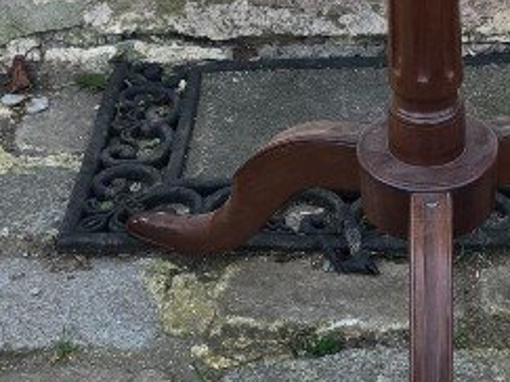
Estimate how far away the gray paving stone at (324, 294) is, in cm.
267.2
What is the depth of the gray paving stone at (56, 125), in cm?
316.6
